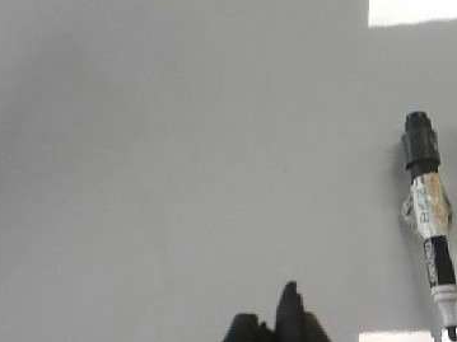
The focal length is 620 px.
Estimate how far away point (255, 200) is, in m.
0.397
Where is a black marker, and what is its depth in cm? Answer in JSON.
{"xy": [427, 206], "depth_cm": 36.1}
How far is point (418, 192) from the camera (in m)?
0.365
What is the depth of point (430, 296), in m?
0.372
